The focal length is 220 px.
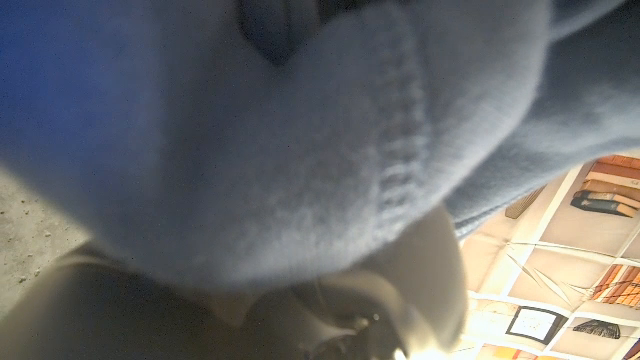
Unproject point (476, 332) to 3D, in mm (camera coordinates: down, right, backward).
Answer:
(368, 435, -599)

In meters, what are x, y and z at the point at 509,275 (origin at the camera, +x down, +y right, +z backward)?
(0.199, 0.463, -0.529)

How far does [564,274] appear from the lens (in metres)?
0.515

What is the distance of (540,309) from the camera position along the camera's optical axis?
554mm

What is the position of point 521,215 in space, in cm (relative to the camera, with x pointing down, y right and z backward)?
(6.0, 44.1, -47.5)

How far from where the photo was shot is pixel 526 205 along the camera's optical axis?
1.526ft

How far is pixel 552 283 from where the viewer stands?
0.526 m

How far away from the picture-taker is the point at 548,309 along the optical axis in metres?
0.551

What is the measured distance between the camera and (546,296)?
1.769 feet

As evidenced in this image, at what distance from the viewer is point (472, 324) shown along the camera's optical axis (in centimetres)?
59.1

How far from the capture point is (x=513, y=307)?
1.837 feet

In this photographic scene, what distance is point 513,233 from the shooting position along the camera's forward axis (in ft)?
1.612
